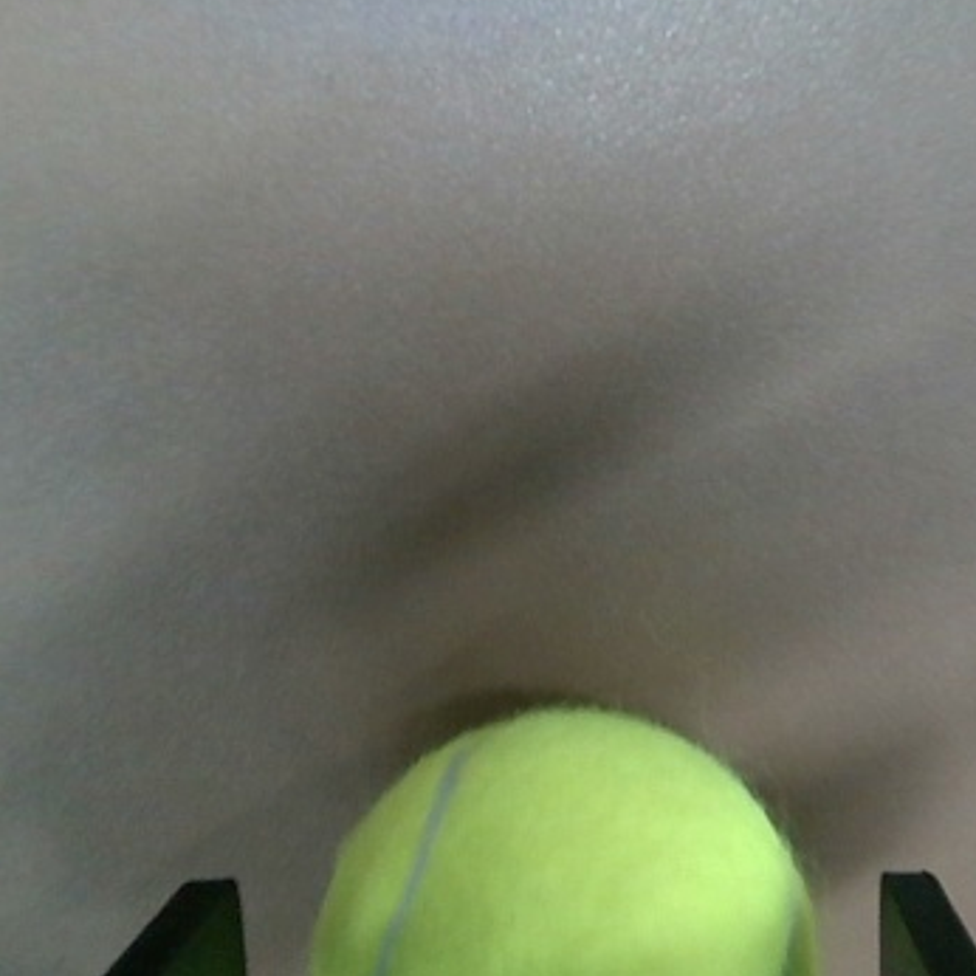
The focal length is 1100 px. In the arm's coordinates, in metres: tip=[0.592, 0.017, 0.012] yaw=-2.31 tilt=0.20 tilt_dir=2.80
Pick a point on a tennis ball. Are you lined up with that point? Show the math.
Tennis ball: pixel (562, 963)
Spot straight below the gripper: (564, 898)
Error right in the picture ≈ -0.001 m
Error up in the picture ≈ 0.018 m (as if seen from straight overhead; perspective puts the point's pixel below the landing spot)
Picture right, in the arm's axes = (cos(yaw), sin(yaw)) = (cos(-2.31), sin(-2.31)) = (-0.674, -0.739)
Picture up, in the arm's axes = (-sin(yaw), cos(yaw)) = (0.739, -0.674)
Move = error right * picture right + error up * picture up = -0.001 * (-0.674, -0.739) + 0.018 * (0.739, -0.674) = (0.014, -0.011) m
New position = tip + move = (0.592, 0.017) + (0.014, -0.011) = (0.606, 0.006) m
Distance to move = sqrt(0.014^2 + (-0.011)^2) = 0.018 m
Lined up (within 0.02 m)? 0.018 < 0.02, so yes
